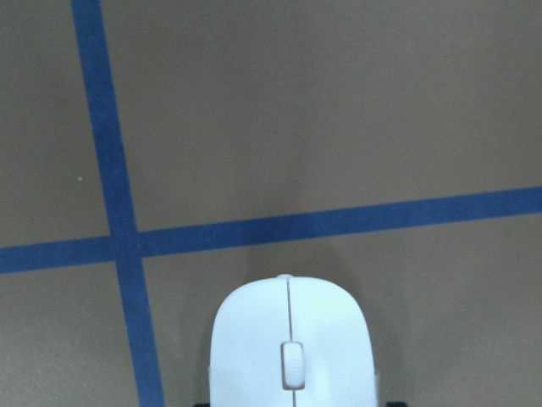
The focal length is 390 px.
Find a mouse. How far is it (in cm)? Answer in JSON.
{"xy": [290, 341], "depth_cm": 13.3}
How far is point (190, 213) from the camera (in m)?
0.145
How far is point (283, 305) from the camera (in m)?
0.135
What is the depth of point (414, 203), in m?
0.146
